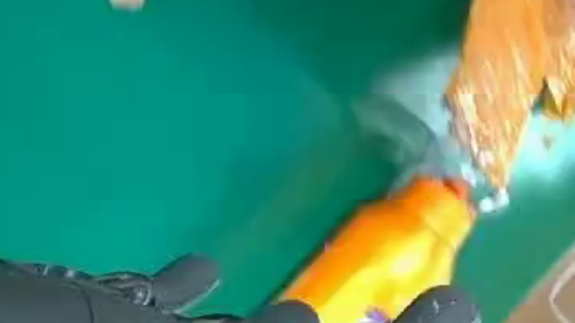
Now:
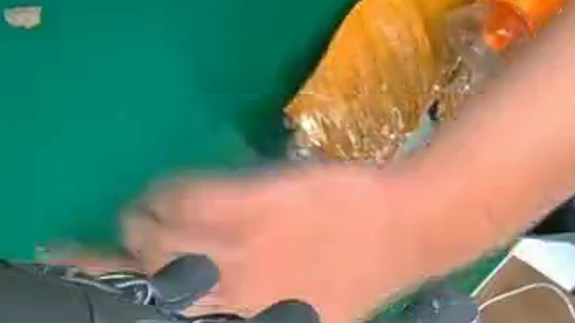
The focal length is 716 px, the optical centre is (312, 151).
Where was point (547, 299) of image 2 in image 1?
out of view
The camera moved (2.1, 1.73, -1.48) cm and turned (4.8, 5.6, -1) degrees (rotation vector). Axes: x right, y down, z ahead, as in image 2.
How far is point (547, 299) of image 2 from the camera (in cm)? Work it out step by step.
Same point in image 1: out of view, so can't triangulate
Depth by eye ~ 78.0 cm
